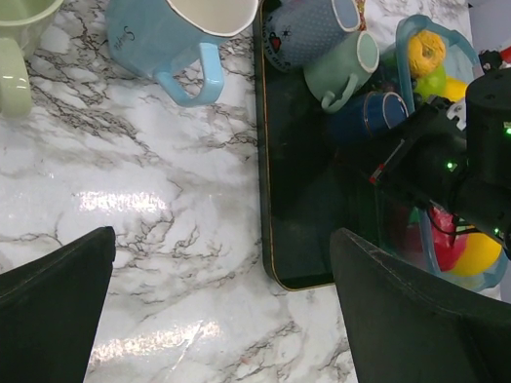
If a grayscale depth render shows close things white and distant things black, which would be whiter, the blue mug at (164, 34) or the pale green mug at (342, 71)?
the blue mug

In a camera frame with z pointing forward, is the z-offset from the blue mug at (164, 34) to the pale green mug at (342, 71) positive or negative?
positive

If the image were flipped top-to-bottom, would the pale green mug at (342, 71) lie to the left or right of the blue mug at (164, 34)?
right

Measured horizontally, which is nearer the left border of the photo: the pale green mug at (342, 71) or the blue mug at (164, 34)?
the blue mug

